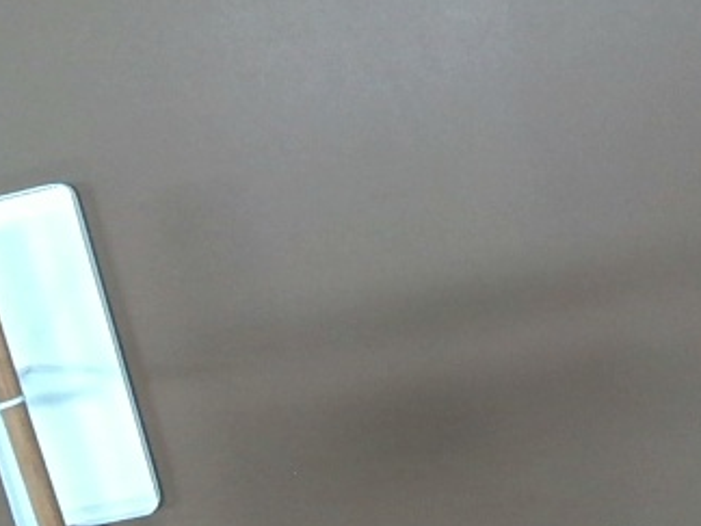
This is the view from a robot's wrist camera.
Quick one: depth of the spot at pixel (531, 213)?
54.7 cm

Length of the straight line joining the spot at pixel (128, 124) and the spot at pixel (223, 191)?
7.7 cm

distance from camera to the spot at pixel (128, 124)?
56.8 cm

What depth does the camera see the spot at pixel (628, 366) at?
55.8 cm

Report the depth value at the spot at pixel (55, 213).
58.1 cm

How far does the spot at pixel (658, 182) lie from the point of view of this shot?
53.4 cm

